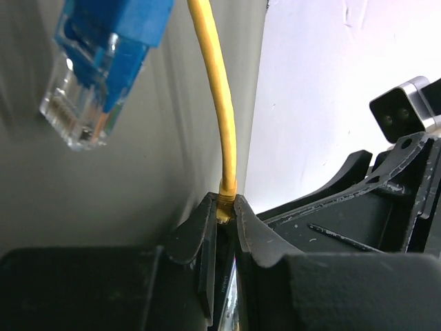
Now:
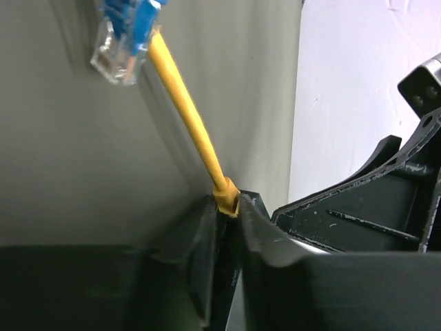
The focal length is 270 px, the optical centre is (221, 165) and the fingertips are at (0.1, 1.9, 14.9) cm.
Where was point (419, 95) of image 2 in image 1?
[390, 115]
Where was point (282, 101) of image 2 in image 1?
[244, 108]
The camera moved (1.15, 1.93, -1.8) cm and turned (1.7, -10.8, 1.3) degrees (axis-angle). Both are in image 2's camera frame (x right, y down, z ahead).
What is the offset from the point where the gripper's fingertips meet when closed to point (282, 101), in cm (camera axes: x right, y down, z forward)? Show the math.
Same point in image 1: (244, 108)
Lens distortion: small
With the camera's turn undone = (244, 108) rotated by (-1.7, 10.8, -1.3) degrees = (295, 113)
Shift in x = 295 − 282 = 13 px
Pixels from centre = 295 − 221 = 74 px
Depth = (focal length × move right − pixels from centre × move ahead) ÷ shift = (270 × 1.15 − 74 × (-1.8)) ÷ 13 = (310.5 − (-133.2)) ÷ 13 = 443.7 ÷ 13 = 34.1 cm
Right of the camera ≈ 7.6 cm
Down from the camera ≈ -8.2 cm
Offset = (right, down, depth) − fingertips = (7.6, -8.2, 34.1) − (0.1, 1.9, 14.9) = (7.5, -10.1, 19.2) cm
If I closed now, would that point be between the fingertips? no
